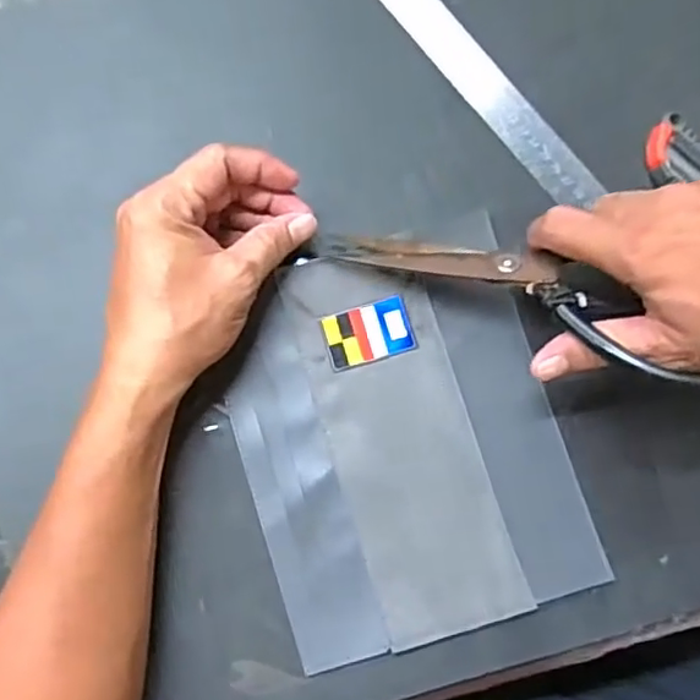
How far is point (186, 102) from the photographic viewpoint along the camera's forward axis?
42.7cm

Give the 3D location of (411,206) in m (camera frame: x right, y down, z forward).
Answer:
(0.033, -0.083, 0.419)

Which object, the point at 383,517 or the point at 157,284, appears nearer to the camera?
the point at 157,284

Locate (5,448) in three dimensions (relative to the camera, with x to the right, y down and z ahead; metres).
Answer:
(-0.196, 0.056, 0.365)

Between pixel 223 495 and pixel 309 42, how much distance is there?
282 millimetres

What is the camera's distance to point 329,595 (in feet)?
1.219

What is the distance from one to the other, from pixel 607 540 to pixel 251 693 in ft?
0.703

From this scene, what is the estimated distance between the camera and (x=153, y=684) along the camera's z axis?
0.358m

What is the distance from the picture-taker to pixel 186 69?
1.405 feet

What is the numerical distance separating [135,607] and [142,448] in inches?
3.10

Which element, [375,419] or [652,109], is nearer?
[375,419]

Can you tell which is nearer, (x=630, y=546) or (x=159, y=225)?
(x=159, y=225)

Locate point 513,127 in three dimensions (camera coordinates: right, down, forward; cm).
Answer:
(9.4, -13.1, 43.7)

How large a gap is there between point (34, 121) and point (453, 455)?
31.5 centimetres

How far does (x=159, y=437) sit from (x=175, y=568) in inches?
3.39

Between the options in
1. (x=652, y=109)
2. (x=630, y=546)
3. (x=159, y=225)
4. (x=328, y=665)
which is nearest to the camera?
(x=159, y=225)

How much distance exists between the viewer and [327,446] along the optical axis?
1.262 ft

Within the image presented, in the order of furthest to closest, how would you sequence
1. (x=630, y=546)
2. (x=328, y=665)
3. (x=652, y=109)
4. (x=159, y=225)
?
(x=652, y=109), (x=630, y=546), (x=328, y=665), (x=159, y=225)

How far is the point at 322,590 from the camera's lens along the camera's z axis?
0.371 metres

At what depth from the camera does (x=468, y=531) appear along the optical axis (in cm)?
38.8

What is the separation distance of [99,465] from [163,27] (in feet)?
0.919

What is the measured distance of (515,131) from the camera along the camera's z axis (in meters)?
0.436

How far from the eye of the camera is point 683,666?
507mm
